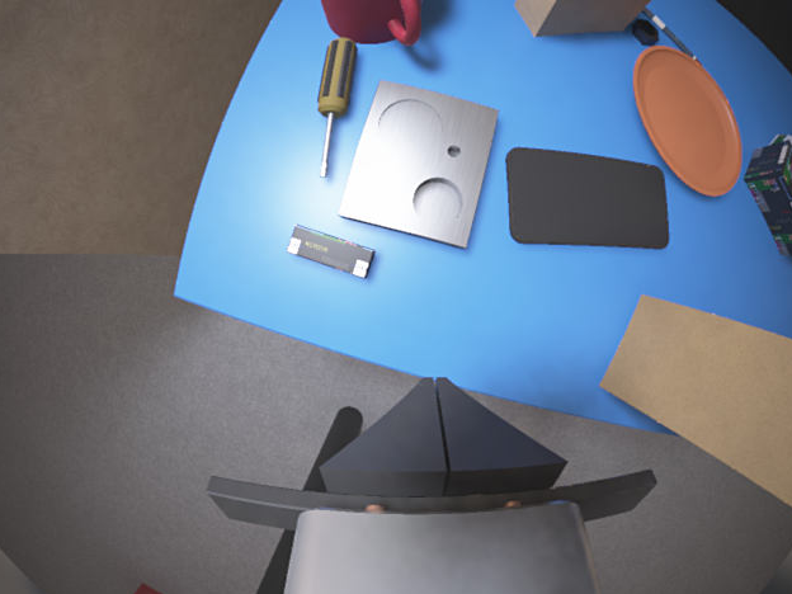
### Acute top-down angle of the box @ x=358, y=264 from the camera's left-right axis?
about 19 degrees

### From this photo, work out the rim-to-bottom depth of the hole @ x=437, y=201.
about 1.3 cm

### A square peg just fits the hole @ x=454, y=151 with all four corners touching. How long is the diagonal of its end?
about 0.9 cm

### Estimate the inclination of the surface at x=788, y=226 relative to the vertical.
about 0 degrees

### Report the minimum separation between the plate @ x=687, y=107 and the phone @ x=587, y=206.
about 0.7 cm

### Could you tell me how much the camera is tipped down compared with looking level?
about 85 degrees

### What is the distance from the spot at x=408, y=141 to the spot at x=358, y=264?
about 9.2 cm

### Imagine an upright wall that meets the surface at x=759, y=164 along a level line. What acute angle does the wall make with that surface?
about 0 degrees

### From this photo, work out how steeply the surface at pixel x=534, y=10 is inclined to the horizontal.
about 90 degrees

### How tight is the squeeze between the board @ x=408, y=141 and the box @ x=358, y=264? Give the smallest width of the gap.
about 1.4 cm

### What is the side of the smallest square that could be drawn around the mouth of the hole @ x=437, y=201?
about 3.4 cm

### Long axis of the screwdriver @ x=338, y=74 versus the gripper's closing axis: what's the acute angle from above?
about 86 degrees

